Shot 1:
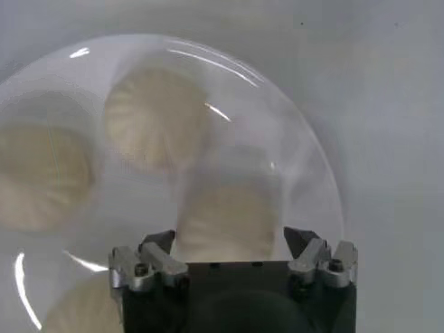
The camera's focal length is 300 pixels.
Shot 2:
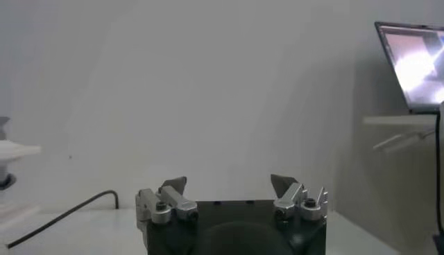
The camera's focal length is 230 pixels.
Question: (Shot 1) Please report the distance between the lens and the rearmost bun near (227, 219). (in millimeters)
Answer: 251 mm.

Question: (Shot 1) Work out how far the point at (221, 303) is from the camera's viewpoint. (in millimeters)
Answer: 129 mm.

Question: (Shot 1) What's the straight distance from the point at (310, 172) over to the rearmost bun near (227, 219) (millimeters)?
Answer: 80 mm.

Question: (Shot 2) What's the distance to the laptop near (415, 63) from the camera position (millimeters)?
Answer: 564 mm.

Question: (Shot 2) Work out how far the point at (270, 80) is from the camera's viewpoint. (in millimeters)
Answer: 609 mm.

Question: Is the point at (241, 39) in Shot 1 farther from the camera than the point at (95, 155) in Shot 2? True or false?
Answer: False.

